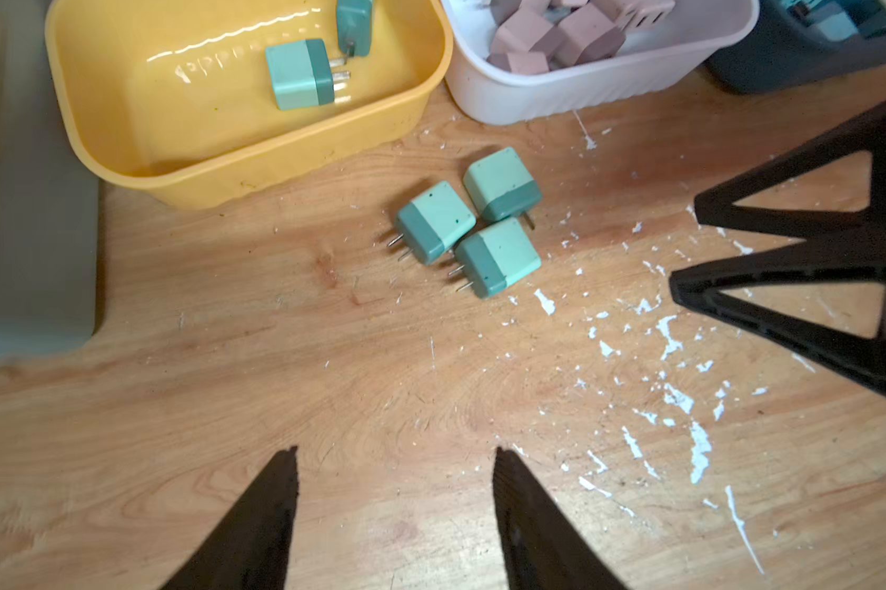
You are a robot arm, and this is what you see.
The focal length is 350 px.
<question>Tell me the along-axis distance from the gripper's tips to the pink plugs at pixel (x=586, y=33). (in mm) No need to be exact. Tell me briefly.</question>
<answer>I'd say 282 mm.</answer>
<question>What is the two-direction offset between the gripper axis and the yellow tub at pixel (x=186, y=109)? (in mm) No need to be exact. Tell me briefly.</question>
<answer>Move 163 mm to the left and 66 mm up.</answer>
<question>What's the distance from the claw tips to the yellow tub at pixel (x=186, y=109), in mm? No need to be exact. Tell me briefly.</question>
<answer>Around 299 mm, I'd say.</answer>
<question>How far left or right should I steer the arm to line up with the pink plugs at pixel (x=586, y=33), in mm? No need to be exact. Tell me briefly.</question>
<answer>Looks like 163 mm to the right.</answer>
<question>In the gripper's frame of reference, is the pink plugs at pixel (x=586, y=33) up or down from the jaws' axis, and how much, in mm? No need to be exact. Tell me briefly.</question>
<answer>Go 117 mm up.</answer>
